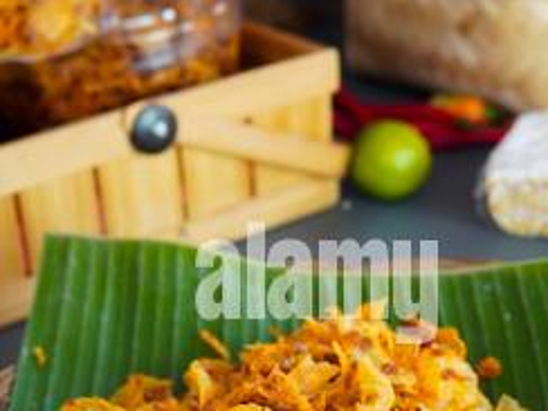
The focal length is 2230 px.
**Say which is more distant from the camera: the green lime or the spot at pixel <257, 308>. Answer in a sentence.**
The green lime sits farther back.

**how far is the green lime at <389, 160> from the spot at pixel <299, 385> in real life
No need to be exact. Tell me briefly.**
Close to 328 millimeters.

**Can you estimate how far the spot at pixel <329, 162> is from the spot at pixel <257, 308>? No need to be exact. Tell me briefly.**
About 222 millimeters.

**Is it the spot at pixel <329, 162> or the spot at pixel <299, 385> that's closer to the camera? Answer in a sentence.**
That would be the spot at pixel <299, 385>.

